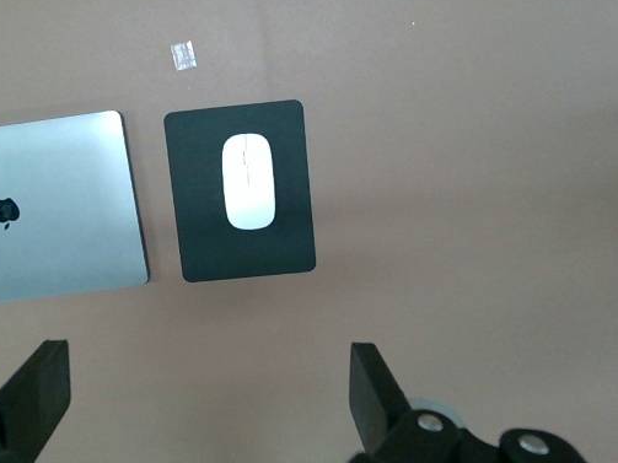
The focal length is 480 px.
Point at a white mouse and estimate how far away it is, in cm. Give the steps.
Pixel: (246, 159)
Edge pixels: (245, 134), (251, 228)
Size in the image = sqrt((251 - 245)^2 + (228 - 134)^2) = 94 px
Actual size ≈ 11.3 cm
Depth = focal length * actual size / size in the image = 480 * 11.3 / 94 = 57.7 cm
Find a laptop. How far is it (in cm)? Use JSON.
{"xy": [9, 211], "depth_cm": 56.9}
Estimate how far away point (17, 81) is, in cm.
55.6
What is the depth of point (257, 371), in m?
0.60
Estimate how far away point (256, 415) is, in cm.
60.9
